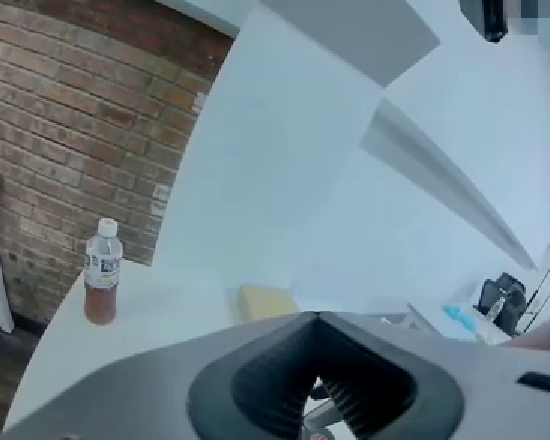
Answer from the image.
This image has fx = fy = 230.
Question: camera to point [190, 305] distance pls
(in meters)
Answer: 0.586 m

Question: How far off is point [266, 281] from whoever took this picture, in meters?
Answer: 0.721 m

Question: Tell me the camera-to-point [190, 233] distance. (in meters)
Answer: 0.595 m

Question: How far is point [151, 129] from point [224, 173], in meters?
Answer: 0.249 m

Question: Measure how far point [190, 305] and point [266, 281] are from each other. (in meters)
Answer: 0.242 m

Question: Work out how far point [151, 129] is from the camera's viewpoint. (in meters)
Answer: 0.566 m

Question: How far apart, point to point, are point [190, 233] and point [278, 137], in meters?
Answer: 0.335 m

